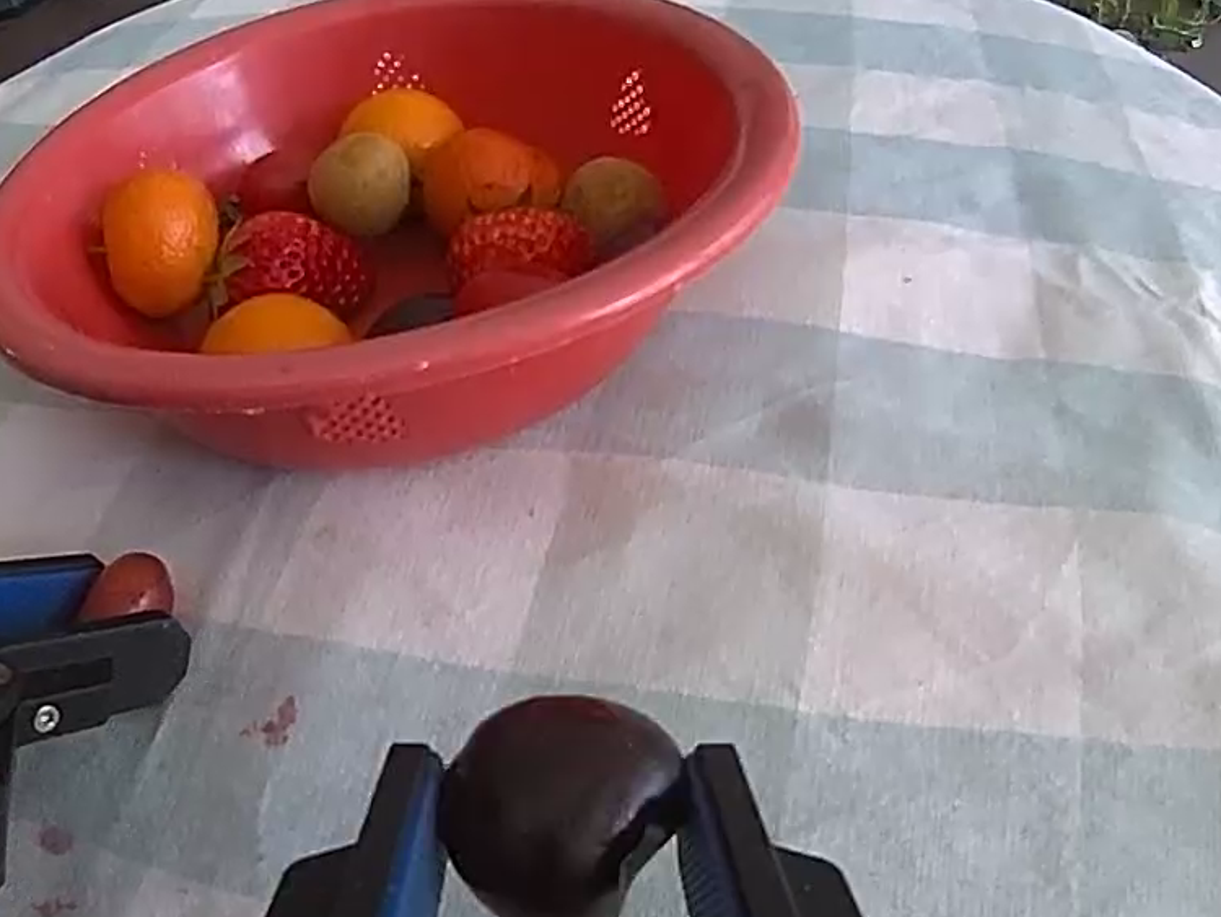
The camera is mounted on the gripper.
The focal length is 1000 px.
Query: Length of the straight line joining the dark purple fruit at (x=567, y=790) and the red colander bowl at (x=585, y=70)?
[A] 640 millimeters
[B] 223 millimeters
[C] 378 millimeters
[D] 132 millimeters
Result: B
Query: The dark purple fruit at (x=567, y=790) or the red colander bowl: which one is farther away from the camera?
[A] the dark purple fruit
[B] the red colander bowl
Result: B
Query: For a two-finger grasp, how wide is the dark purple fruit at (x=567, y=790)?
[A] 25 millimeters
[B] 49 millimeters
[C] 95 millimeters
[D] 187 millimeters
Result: A
